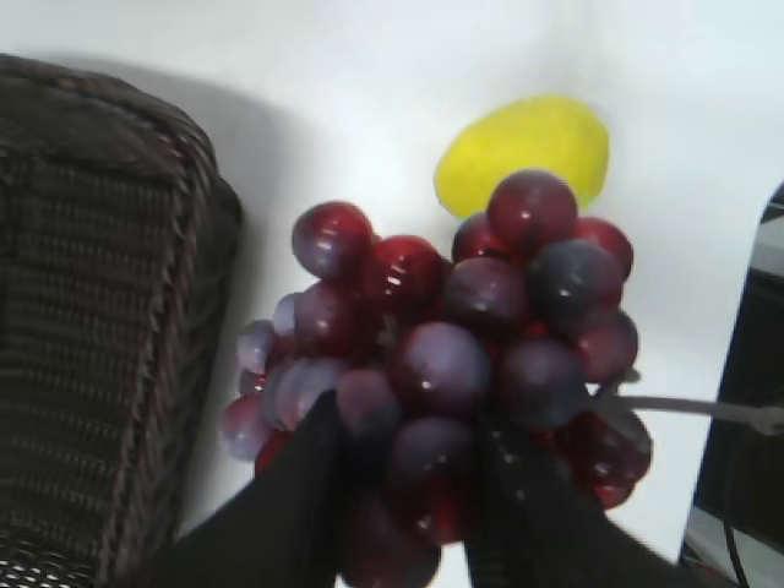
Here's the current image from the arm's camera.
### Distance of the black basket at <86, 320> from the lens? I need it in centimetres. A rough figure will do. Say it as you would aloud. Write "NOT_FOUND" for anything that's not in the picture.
thirty-eight centimetres

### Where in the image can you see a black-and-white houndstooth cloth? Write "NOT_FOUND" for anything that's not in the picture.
NOT_FOUND

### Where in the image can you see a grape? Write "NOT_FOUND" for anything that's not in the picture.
<441, 357>

